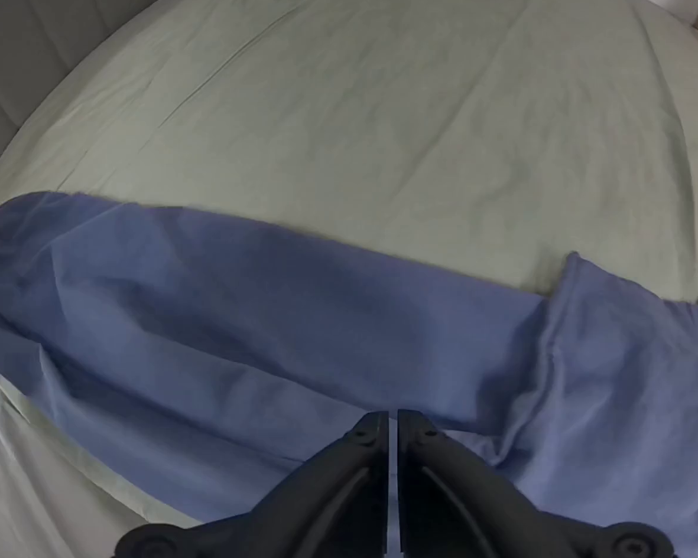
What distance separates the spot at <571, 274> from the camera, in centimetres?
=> 16.7 centimetres
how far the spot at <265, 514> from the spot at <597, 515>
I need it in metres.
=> 0.179 metres
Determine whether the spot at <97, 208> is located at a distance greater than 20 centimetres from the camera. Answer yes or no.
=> Yes
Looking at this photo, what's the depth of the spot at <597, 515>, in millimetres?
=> 115 millimetres
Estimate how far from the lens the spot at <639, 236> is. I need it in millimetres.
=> 175 millimetres
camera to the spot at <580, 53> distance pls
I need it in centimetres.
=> 27.2 centimetres
